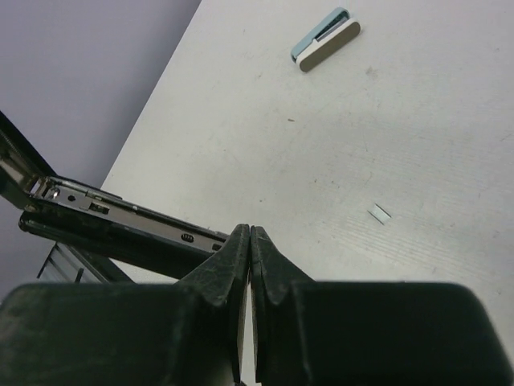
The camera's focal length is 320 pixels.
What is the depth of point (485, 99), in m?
0.35
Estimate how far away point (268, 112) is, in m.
0.51
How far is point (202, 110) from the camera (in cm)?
60.0
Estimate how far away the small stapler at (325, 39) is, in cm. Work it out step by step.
Physical span ≈ 9.7 cm
Edges: (298, 65), (349, 18)
Span in the image = √((349 - 298)² + (65 - 18)²) = 69 px
Depth = focal length · physical span / span in the image = 320 · 9.7 / 69 = 45.0 cm
